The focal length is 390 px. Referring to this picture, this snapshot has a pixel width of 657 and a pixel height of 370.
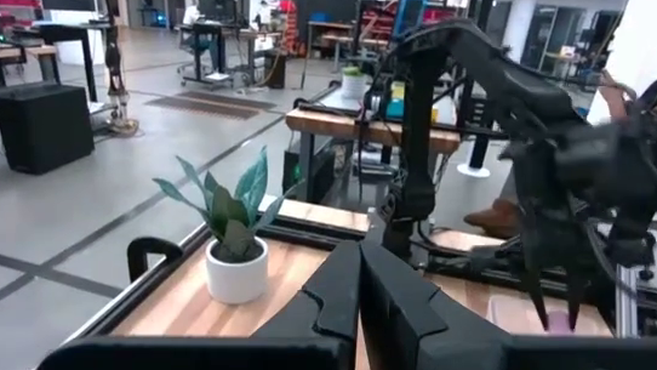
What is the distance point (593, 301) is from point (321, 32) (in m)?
4.92

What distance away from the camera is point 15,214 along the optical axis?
8.082 ft

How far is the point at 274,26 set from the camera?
5104 millimetres

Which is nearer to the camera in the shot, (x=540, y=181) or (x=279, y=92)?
(x=540, y=181)

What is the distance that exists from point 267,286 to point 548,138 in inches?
18.80

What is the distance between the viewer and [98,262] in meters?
2.09

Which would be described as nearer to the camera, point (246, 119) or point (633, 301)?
point (633, 301)

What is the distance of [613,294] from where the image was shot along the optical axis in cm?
65.5

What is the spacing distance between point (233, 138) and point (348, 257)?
4.22 metres

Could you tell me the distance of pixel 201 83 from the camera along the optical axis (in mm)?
5746

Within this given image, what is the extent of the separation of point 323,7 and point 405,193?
186.87 inches

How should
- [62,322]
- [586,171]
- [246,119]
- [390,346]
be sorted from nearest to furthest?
[390,346]
[586,171]
[62,322]
[246,119]

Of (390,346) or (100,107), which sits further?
(100,107)

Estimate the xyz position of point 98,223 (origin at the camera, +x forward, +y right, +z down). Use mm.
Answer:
(2445, -1443, 243)

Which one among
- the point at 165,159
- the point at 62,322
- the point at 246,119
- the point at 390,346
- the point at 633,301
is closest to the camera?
the point at 390,346

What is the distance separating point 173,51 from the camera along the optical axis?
600.7cm

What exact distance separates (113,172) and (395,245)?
10.085 ft

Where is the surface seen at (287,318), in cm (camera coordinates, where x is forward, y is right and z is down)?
(6.4, -0.7, 2.2)

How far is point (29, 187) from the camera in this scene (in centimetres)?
280.6

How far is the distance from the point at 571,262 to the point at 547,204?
7.1 centimetres

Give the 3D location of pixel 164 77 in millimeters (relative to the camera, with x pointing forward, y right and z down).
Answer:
(5738, -2402, -1577)

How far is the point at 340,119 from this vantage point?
1823mm

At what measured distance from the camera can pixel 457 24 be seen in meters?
0.59
